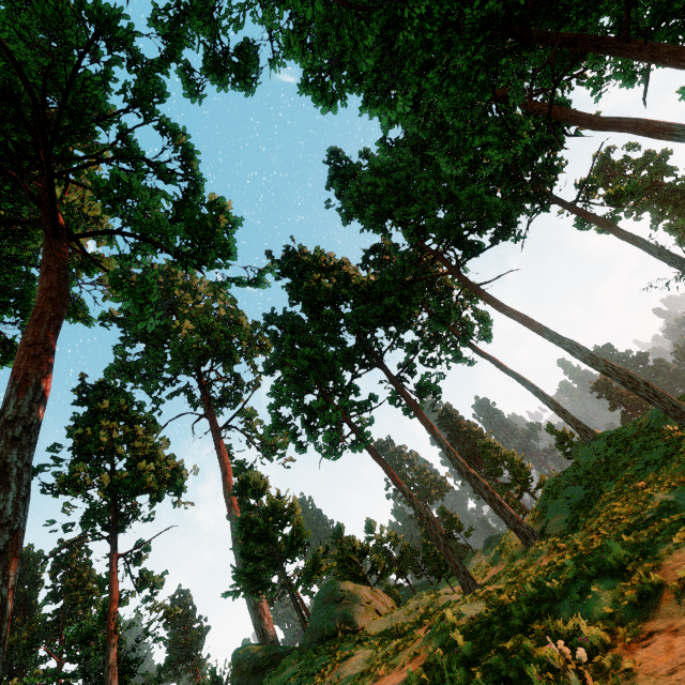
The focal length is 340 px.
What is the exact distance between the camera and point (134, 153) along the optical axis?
12891 mm

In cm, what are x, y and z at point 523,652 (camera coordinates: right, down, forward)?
(376, 643, 711)

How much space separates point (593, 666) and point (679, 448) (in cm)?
1423

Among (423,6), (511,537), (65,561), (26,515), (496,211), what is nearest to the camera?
(26,515)

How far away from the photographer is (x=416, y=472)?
245ft

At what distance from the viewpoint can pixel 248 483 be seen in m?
29.4

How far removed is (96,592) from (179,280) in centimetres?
4622

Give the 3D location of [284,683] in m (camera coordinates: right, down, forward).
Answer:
(-2.54, 14.82, 14.89)

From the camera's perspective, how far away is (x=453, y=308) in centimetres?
2200

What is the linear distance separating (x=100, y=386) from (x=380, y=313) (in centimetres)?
2758

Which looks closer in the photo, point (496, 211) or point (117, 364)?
point (496, 211)

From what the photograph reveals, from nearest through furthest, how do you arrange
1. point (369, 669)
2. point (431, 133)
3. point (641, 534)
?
point (641, 534) → point (369, 669) → point (431, 133)

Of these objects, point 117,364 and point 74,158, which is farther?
point 117,364

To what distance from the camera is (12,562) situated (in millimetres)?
4438

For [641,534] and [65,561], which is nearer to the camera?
[641,534]

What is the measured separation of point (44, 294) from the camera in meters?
7.62

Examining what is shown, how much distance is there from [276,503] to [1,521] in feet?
82.5

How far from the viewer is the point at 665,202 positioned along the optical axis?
155ft

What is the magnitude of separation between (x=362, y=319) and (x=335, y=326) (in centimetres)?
235

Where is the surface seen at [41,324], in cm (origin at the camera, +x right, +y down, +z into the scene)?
(-622, -36, 707)

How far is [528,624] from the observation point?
8.12 metres

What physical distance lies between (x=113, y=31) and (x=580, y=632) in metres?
18.8

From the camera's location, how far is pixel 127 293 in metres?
9.72
